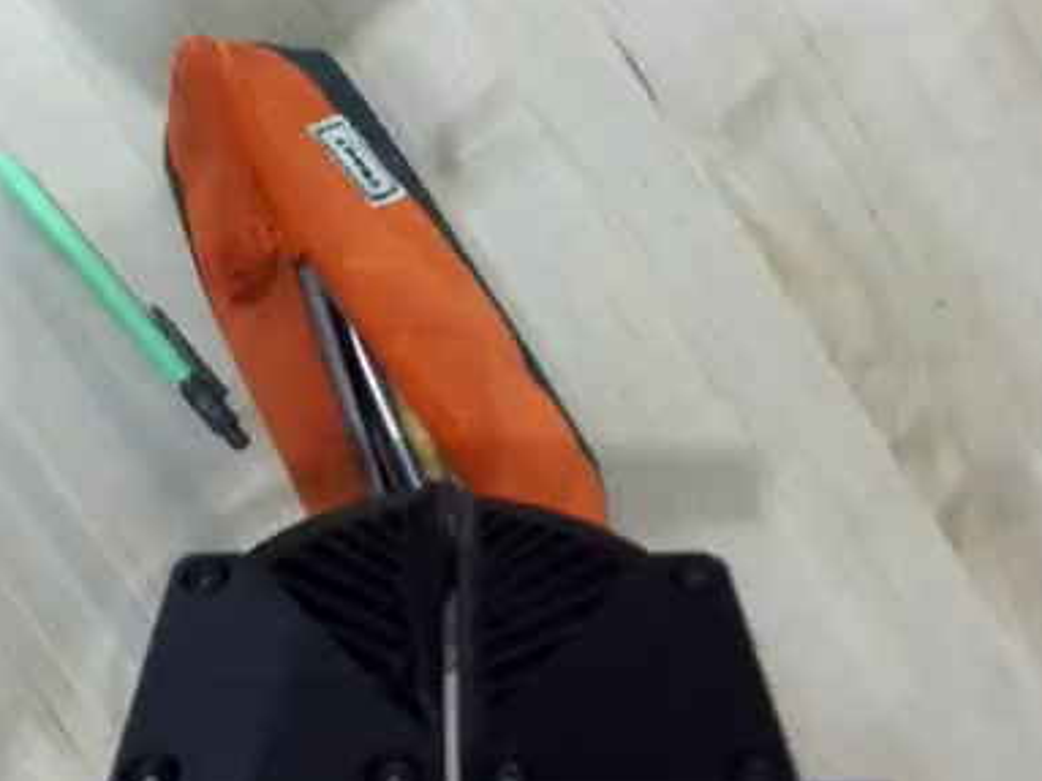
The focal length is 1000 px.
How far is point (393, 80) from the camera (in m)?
0.392
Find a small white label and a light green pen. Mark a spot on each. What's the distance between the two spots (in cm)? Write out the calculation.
Small white label: at (341, 140), depth ≈ 35.2 cm
Light green pen: at (142, 319), depth ≈ 38.2 cm
Difference across the image ≈ 10.0 cm
Depth difference = 38.2 - 35.2 = 3.0 cm
Distance = √(difference across the image² + depth difference²) = √(10.0² + 3.0²) = 10.4 cm
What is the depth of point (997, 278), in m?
0.409
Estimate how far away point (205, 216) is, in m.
0.346
